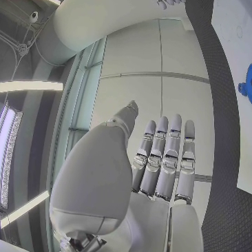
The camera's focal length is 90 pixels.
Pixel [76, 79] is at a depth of 1.81 meters.
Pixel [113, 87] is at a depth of 1.23 meters.
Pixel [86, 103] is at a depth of 1.78 meters.
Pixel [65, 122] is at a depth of 1.69 meters.
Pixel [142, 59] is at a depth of 1.14 meters.
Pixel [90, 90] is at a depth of 1.79 meters.
